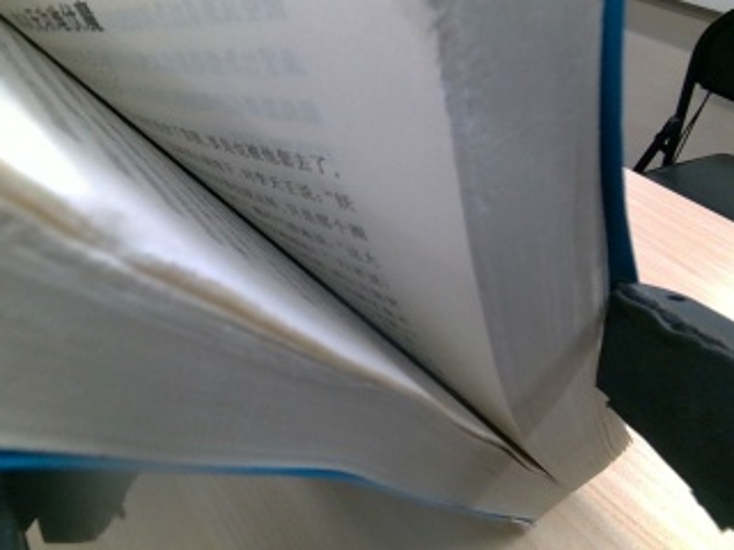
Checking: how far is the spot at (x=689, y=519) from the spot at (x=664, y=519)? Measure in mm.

12 mm.

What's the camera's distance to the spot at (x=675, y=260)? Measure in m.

0.366 m.

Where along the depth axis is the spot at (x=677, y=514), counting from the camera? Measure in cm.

21.3 cm.

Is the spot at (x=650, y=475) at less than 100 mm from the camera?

No.

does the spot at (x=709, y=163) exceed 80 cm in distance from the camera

Yes.

